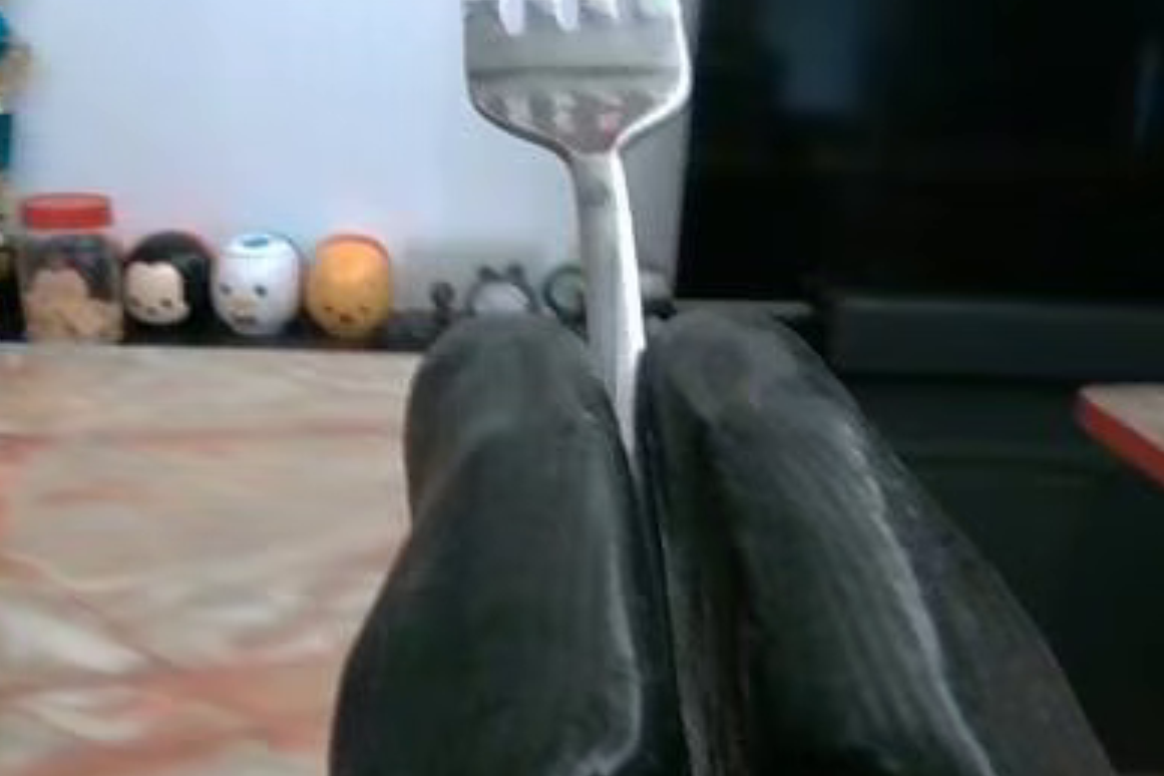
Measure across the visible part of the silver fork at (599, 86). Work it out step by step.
Physical span ~ 2.2 cm
Endpoints: (473, 102), (691, 76)
Apparent span = sqrt((691 - 473)**2 + (102 - 76)**2) = 220 px
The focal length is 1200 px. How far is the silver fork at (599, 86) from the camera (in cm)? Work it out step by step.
Distance from the camera = focal length * physical span / apparent span = 1200 * 2.2 / 220 = 12.0 cm
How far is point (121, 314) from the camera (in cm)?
137.4
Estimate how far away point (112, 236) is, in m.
1.338
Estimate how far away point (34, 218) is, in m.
1.296
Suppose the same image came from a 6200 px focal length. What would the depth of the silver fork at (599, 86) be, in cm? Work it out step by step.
Distance from the camera = focal length * physical span / apparent span = 6200 * 2.2 / 220 = 62.0 cm
